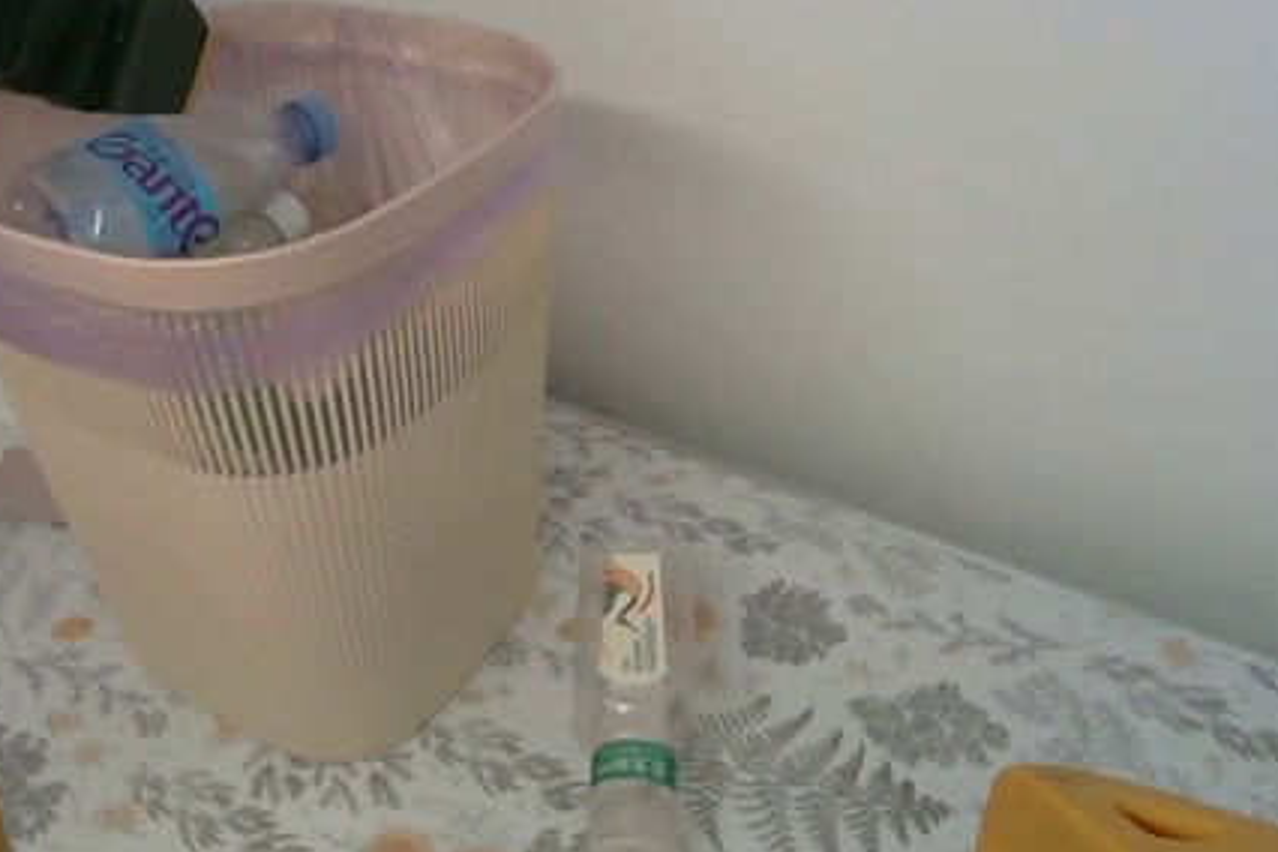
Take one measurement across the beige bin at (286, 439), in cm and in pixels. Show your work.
Physical size ≈ 25.4 cm
Edge pixels: (53, 485), (549, 243)
Apparent size = √((549 − 53)² + (485 − 243)²) = 552 px
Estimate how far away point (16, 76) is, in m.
0.412
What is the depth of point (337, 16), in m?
0.613
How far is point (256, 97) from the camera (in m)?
0.643
